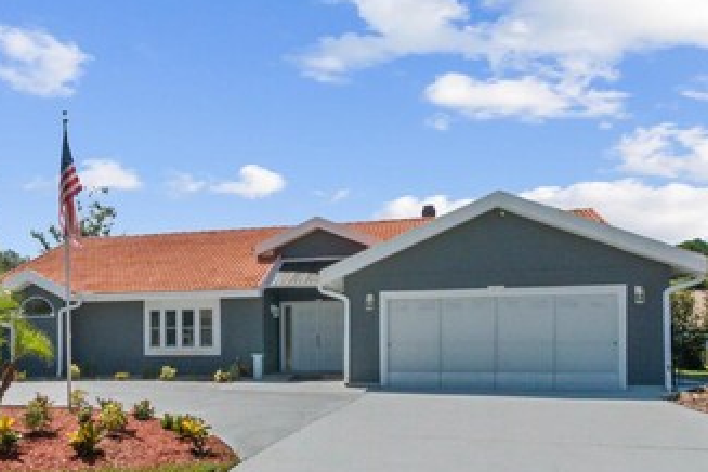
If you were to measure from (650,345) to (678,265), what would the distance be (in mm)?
1925

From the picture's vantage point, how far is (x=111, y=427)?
1026 cm

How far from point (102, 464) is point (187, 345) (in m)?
15.0

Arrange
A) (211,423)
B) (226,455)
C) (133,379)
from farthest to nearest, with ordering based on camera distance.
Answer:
(133,379)
(211,423)
(226,455)

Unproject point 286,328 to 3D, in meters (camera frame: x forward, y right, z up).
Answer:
(24.69, -2.18, -2.95)

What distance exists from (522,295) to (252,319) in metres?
7.98

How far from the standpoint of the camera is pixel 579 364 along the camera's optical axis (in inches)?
763

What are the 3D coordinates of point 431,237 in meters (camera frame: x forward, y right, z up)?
(20.36, 1.88, -0.06)

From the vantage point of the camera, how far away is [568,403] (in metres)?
16.1

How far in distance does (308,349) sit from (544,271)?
8087 millimetres

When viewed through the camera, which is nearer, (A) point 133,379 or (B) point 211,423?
(B) point 211,423

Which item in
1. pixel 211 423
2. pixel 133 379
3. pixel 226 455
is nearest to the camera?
pixel 226 455

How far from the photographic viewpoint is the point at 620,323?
19306 mm

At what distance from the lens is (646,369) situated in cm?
1918

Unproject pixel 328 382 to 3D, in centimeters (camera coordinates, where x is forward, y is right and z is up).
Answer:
(2117, -75, -400)

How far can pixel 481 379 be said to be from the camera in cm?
1978

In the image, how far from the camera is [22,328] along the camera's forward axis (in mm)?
10850

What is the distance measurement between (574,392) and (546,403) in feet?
8.25

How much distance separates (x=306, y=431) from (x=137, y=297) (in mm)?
13279

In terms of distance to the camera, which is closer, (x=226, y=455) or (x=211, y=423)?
(x=226, y=455)

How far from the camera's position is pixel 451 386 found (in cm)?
1973

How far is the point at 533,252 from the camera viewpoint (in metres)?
19.8
